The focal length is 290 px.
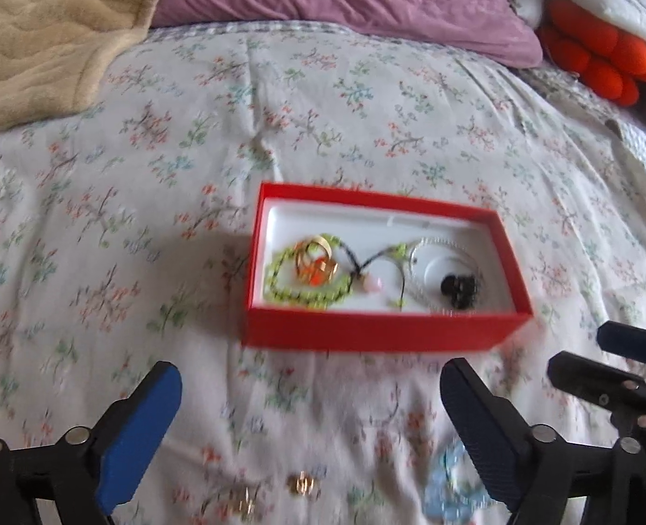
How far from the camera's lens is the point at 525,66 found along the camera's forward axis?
1.829 ft

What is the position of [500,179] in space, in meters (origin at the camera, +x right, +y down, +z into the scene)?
(0.198, -0.092, 0.332)

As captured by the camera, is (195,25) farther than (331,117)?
Yes

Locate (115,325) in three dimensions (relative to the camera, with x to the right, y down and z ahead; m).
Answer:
(-0.138, 0.042, 0.192)

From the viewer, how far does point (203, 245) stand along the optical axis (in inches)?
9.32

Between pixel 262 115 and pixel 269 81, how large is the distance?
4.7 cm

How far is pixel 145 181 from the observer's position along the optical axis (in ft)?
0.86

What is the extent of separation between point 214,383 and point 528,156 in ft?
1.42

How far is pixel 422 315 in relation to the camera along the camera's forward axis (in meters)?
0.17

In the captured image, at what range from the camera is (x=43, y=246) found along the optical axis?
22.0 cm

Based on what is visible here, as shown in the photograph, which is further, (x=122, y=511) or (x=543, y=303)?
(x=543, y=303)

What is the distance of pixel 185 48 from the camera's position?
1.130 feet

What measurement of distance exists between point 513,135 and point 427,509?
16.91 inches

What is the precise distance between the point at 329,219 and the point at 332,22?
0.46 meters

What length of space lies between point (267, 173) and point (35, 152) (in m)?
0.29

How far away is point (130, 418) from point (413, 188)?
292 mm

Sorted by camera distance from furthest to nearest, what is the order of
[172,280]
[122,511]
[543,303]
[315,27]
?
[315,27], [543,303], [172,280], [122,511]

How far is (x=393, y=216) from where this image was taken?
0.763ft

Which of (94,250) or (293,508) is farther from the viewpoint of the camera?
(94,250)

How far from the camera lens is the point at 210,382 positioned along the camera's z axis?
0.18 m

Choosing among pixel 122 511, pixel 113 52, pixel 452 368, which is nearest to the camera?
pixel 452 368

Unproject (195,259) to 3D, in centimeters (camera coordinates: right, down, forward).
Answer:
(-9.1, -0.2, 22.9)

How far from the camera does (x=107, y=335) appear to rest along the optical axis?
18.7 centimetres
